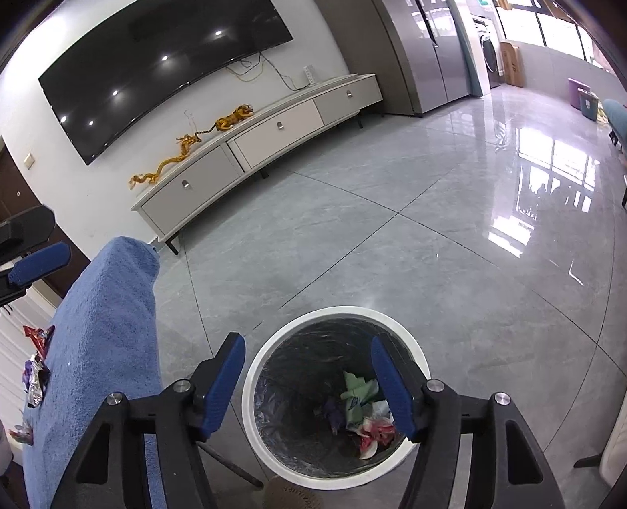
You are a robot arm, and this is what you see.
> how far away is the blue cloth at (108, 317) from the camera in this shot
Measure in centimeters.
That's 25.4cm.
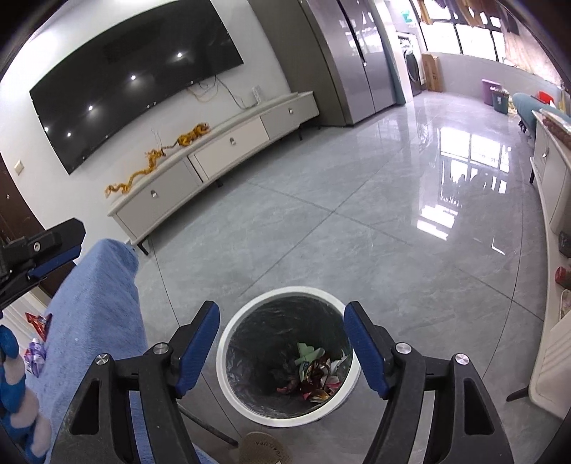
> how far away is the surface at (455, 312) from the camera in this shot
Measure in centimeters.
That's 46.5cm.
